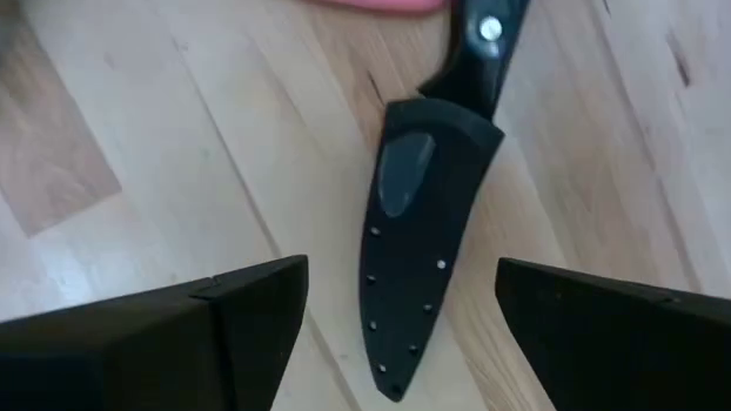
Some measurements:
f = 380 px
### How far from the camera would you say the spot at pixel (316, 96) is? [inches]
The spot at pixel (316, 96) sits about 4.8 in away.

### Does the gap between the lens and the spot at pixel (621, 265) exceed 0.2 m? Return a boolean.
False

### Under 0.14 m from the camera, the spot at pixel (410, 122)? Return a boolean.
True

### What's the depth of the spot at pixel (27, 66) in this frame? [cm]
It's 13.2 cm away.

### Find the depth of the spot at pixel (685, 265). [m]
0.119 m.

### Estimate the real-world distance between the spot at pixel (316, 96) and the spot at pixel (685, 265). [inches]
approx 5.1 in

